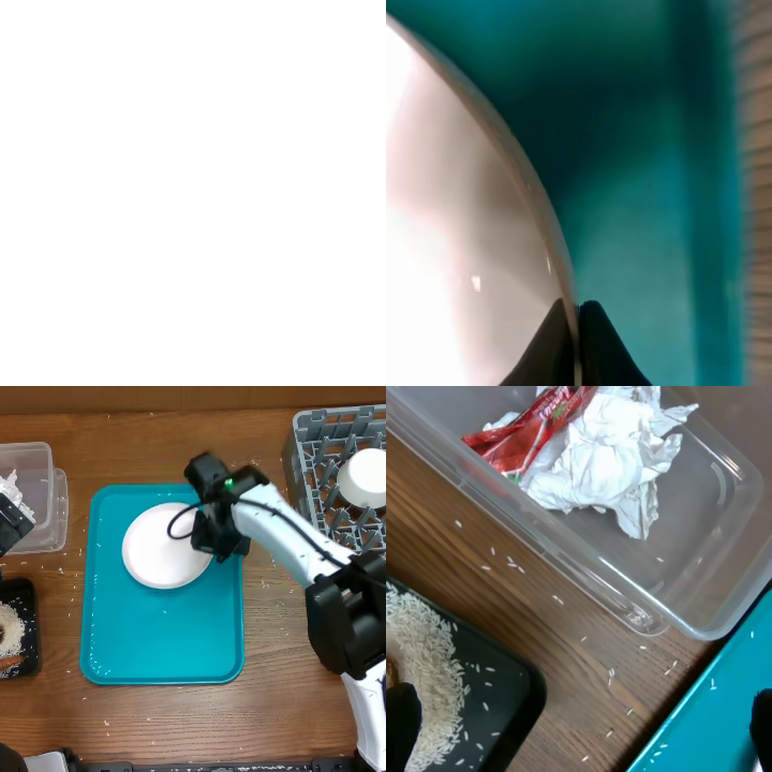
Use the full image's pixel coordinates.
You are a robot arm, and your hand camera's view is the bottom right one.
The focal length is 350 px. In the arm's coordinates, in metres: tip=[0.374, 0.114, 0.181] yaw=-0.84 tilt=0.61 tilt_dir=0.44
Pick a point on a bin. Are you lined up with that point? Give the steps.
Bin: pixel (737, 525)
Where the gripper would land if it went straight down: (539, 651)
Error right in the picture: about 0.171 m
Error up in the picture: about 0.110 m
Picture right, in the arm's axes = (cos(yaw), sin(yaw)) = (cos(-0.84), sin(-0.84)) = (0.667, -0.745)
Picture up, in the arm's axes = (-sin(yaw), cos(yaw)) = (0.745, 0.667)
Move = error right * picture right + error up * picture up = 0.171 * (0.667, -0.745) + 0.110 * (0.745, 0.667) = (0.196, -0.054) m
New position = tip + move = (0.374, 0.114) + (0.196, -0.054) = (0.570, 0.060) m
Length of the move = sqrt(0.196^2 + (-0.054)^2) = 0.203 m
Lined up (within 0.02 m)? 0.203 >= 0.02, so no
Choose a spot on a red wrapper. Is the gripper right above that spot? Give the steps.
Red wrapper: pixel (528, 424)
Where the gripper would land if it went straight down: (539, 651)
Error right in the picture: about -0.016 m
Error up in the picture: about 0.158 m
Picture right, in the arm's axes = (cos(yaw), sin(yaw)) = (cos(-0.84), sin(-0.84)) = (0.667, -0.745)
Picture up, in the arm's axes = (-sin(yaw), cos(yaw)) = (0.745, 0.667)
Move = error right * picture right + error up * picture up = -0.016 * (0.667, -0.745) + 0.158 * (0.745, 0.667) = (0.107, 0.117) m
New position = tip + move = (0.374, 0.114) + (0.107, 0.117) = (0.481, 0.231) m
Length of the move = sqrt(0.107^2 + 0.117^2) = 0.159 m
Lined up (within 0.02 m)? 0.159 >= 0.02, so no
